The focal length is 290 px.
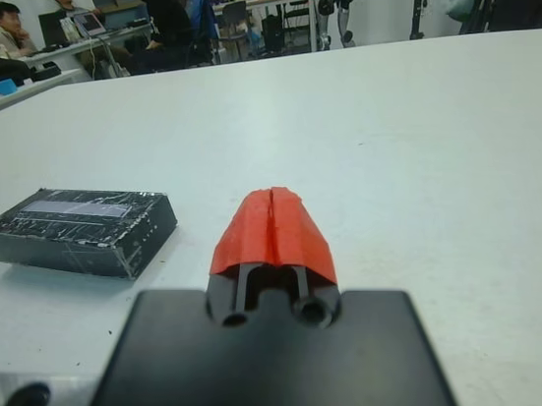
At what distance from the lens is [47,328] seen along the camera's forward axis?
0.15 metres

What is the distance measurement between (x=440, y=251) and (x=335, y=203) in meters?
0.07

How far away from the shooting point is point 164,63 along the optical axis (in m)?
2.41

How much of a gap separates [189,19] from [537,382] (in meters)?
2.75

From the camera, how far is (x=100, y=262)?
0.558 ft

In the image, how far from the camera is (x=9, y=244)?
187 mm

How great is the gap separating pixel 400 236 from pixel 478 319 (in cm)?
5.6

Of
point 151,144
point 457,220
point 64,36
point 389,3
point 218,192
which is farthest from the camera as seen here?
point 389,3

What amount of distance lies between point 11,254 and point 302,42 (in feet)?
12.31

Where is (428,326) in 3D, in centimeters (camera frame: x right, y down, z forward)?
(6.6, 5.2, 11.9)

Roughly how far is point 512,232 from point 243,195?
0.17 m

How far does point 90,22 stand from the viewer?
243.7 centimetres

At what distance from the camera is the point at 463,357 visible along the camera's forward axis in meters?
0.11

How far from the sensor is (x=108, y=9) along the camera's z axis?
323.2 cm

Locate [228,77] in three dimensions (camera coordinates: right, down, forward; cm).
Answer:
(-7.9, -23.3, 56.1)

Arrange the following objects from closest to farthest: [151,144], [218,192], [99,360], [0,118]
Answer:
[99,360]
[218,192]
[151,144]
[0,118]

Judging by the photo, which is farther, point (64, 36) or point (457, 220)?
point (64, 36)

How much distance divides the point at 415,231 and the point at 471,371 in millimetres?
78

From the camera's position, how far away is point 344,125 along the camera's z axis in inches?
11.99

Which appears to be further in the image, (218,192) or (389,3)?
(389,3)

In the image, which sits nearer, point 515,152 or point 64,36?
point 515,152

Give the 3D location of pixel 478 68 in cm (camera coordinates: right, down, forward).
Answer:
(26.4, -17.1, 38.3)

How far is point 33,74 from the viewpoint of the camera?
1015mm
